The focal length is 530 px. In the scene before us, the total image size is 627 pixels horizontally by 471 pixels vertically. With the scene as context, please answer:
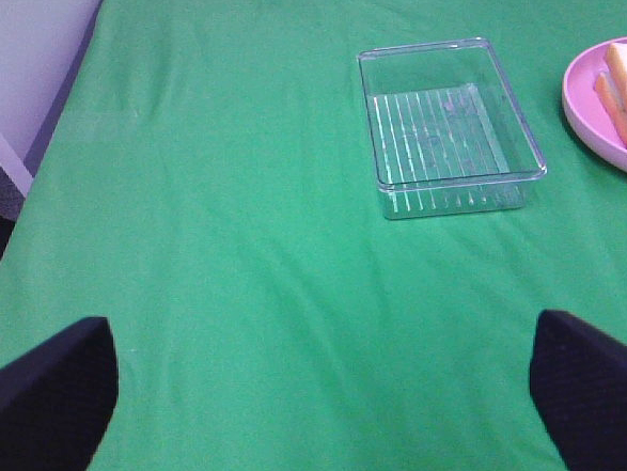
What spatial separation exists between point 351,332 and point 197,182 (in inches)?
8.46

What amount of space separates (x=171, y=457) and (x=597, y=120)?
465 mm

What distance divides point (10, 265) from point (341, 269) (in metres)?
0.282

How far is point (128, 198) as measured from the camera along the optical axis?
0.496 meters

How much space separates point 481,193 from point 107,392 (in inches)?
15.14

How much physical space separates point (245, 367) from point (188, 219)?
15.5cm

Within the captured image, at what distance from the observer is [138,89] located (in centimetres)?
59.9

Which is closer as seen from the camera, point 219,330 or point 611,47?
point 219,330

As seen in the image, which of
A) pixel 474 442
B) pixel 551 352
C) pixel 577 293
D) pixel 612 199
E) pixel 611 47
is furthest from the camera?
pixel 611 47

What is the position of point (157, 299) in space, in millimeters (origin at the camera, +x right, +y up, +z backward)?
(-123, -50, -424)

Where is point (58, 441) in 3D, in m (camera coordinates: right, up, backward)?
(-0.046, -0.037, -0.099)

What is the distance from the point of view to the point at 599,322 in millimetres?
380

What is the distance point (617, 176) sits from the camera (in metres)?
0.461

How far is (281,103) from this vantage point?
1.850 feet

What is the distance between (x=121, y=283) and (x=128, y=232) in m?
0.054

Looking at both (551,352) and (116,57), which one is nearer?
(551,352)

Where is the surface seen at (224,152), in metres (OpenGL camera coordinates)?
(-0.088, 0.083, -0.523)

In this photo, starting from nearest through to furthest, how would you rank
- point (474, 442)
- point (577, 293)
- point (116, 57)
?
point (474, 442), point (577, 293), point (116, 57)

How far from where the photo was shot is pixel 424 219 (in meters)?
0.451

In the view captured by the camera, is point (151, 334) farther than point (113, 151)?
No

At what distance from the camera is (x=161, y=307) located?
16.50 inches

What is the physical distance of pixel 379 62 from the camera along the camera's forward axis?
1.779 ft

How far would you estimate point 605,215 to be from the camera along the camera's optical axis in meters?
0.438
